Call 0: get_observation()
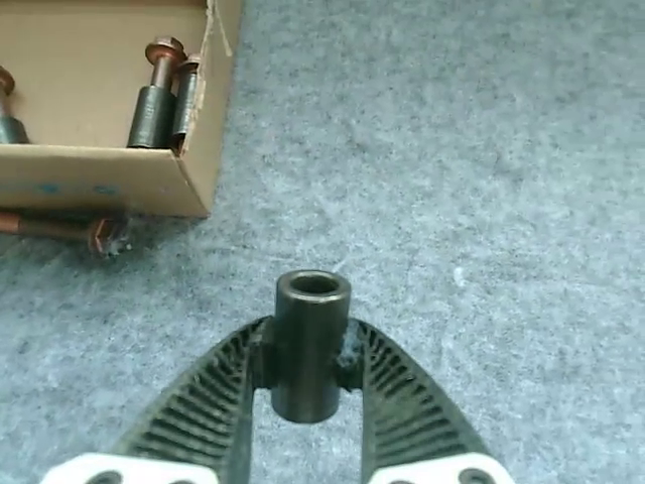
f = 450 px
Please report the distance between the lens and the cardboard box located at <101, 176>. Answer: 7.1in
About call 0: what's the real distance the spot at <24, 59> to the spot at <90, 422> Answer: 7.8in
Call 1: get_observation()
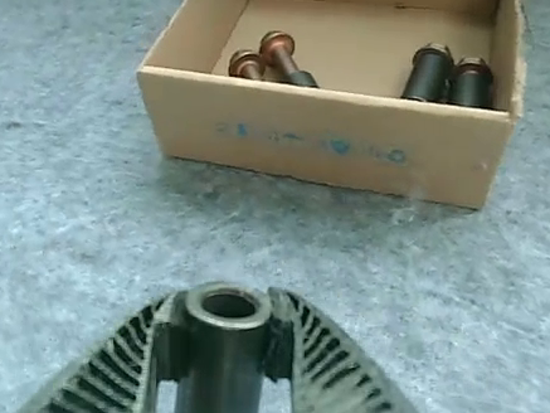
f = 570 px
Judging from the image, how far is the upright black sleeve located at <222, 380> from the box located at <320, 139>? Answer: 5.8in
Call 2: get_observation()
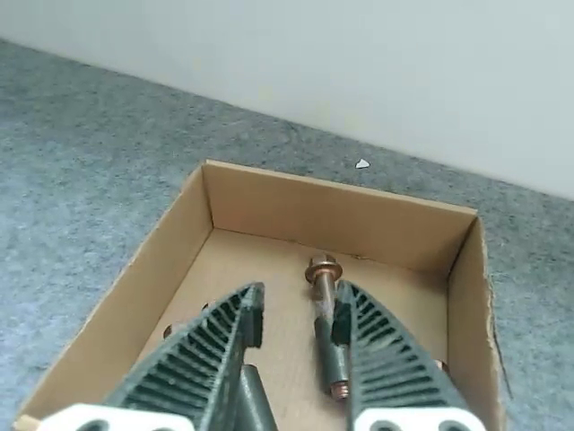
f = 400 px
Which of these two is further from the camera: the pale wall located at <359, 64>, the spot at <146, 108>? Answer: The spot at <146, 108>
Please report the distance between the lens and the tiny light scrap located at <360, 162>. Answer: 12.8in
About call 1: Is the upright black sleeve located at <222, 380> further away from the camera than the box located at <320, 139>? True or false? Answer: False
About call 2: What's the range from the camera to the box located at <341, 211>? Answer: 8.9in
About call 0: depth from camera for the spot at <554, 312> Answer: 7.9in
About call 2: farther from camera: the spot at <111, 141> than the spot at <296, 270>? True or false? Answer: True
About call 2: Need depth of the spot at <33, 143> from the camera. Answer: 13.4in
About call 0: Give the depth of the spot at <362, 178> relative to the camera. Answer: 8.8in
